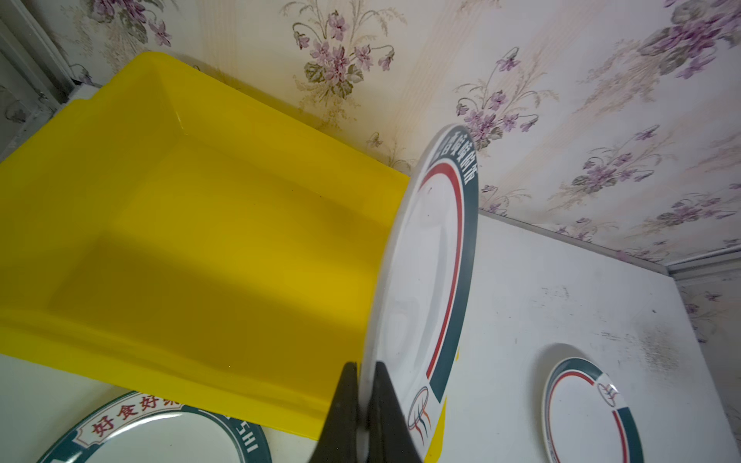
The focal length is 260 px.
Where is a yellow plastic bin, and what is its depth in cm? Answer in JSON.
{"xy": [197, 225], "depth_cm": 29.1}
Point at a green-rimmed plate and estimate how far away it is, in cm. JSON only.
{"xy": [590, 431], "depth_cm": 37.2}
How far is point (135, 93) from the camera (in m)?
0.24
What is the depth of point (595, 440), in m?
0.37
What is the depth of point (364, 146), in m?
0.40
